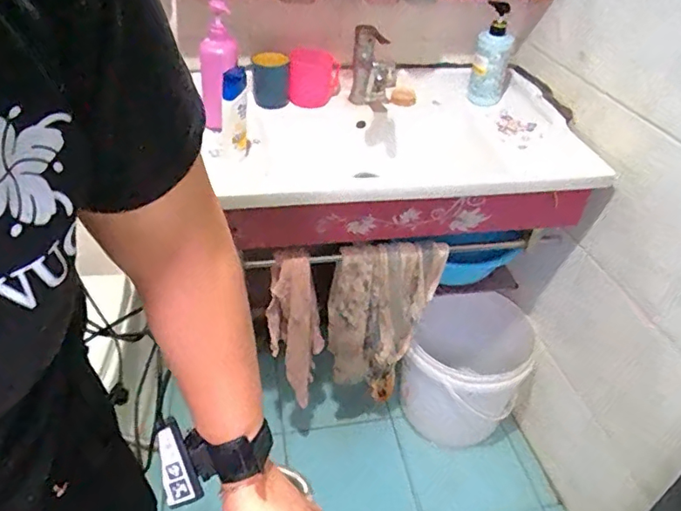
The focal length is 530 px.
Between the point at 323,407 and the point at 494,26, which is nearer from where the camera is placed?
the point at 494,26

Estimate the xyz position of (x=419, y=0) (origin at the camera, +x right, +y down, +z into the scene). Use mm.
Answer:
(156, -502, 1038)

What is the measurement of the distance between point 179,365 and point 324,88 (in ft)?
2.88

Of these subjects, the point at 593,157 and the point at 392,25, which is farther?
the point at 392,25

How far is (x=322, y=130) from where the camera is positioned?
1193mm

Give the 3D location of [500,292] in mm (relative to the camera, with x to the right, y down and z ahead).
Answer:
(405, 94, 1340)

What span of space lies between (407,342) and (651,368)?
0.48 m

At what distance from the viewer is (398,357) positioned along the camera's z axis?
1239 millimetres

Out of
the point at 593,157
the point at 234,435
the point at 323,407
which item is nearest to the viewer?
the point at 234,435

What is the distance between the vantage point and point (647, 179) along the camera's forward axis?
0.93 metres

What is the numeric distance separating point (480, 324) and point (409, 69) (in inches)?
26.72

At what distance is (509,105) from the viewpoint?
118.5cm

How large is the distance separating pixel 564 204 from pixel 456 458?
71.8 cm

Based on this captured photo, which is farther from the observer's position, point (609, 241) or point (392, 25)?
point (392, 25)

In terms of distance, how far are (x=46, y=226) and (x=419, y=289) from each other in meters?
0.92

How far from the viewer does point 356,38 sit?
3.604 ft

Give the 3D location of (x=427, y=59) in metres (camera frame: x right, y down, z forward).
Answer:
(0.193, -0.433, 1.166)

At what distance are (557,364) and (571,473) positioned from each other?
0.835ft

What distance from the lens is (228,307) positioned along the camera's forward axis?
0.40 meters

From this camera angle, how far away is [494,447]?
1360 millimetres

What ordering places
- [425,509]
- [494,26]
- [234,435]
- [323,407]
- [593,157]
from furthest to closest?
1. [323,407]
2. [425,509]
3. [494,26]
4. [593,157]
5. [234,435]

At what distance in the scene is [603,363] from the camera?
1.12m

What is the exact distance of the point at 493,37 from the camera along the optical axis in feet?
3.64
